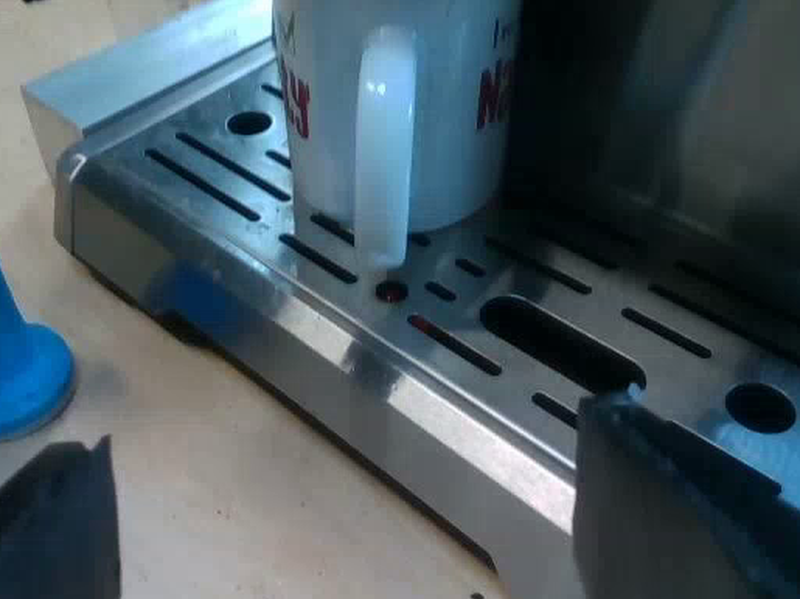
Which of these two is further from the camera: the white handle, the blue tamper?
Farther: the blue tamper
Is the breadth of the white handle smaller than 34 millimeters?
Yes
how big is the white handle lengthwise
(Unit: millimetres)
Roughly 73 millimeters.
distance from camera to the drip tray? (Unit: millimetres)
Somewhere near 292 millimeters.
